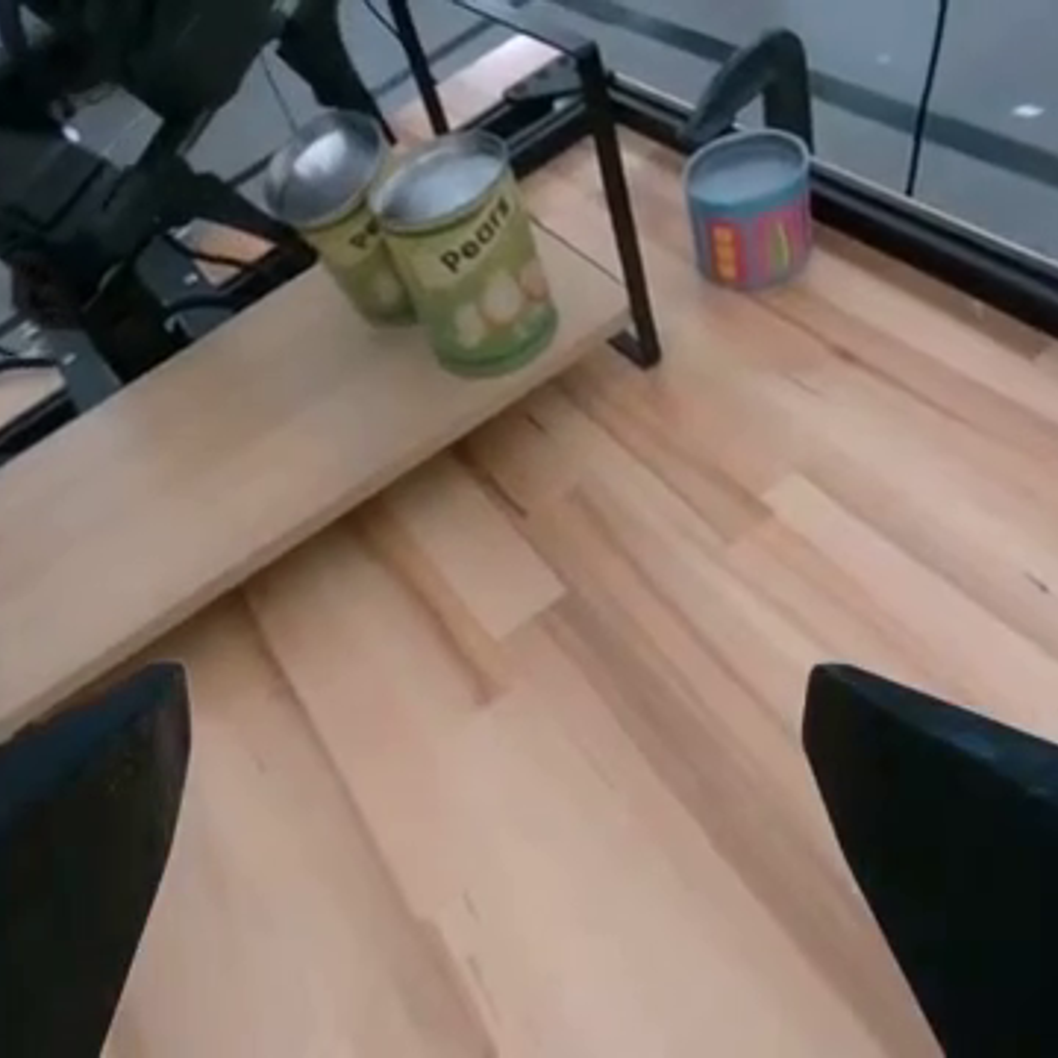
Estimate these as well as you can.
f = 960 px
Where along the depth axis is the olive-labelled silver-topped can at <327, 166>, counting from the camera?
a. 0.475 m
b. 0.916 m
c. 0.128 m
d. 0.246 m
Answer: a. 0.475 m
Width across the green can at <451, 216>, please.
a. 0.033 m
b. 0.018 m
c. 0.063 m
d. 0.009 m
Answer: c. 0.063 m
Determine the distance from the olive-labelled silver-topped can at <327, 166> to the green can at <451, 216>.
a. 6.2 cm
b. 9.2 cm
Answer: b. 9.2 cm
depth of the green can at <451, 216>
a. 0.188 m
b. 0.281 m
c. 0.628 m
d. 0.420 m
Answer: d. 0.420 m
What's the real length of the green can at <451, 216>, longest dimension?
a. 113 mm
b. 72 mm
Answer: a. 113 mm
